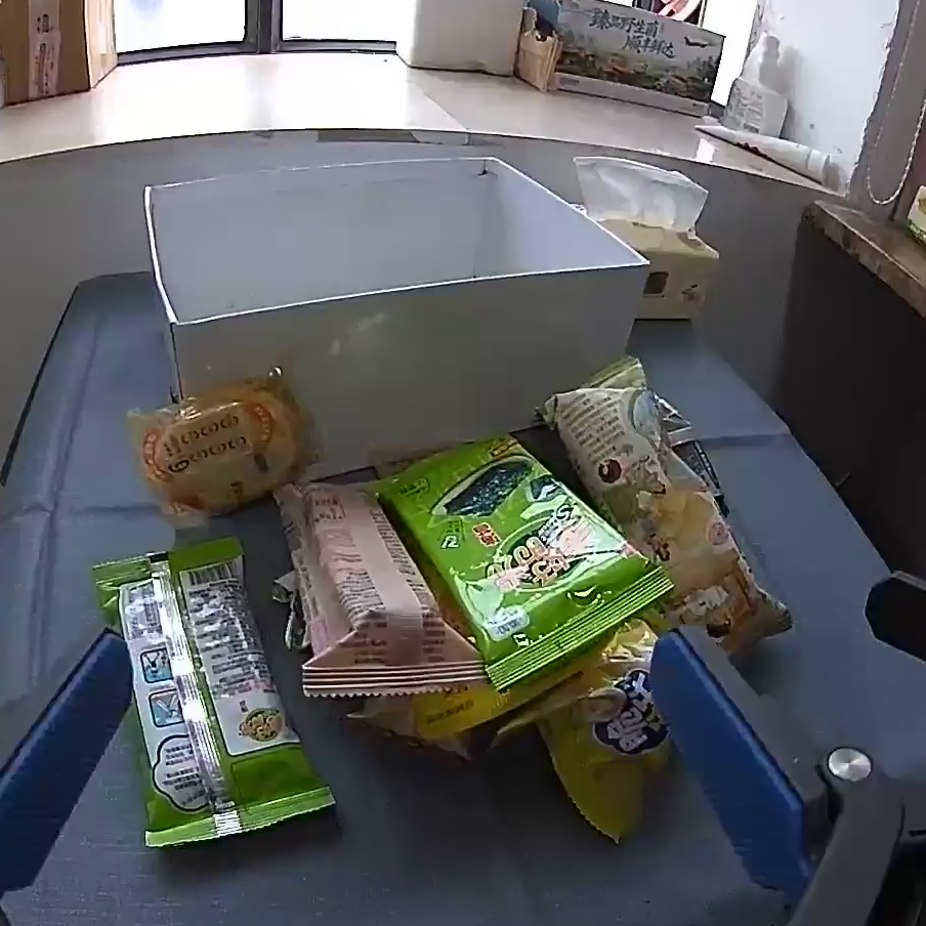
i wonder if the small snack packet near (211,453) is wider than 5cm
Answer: yes
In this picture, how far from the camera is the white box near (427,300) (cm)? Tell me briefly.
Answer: Somewhere near 31.3cm.
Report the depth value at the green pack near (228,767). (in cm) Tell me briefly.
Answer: The depth is 22.6cm.
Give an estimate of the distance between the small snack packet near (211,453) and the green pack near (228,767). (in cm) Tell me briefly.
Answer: That's roughly 14.6cm.
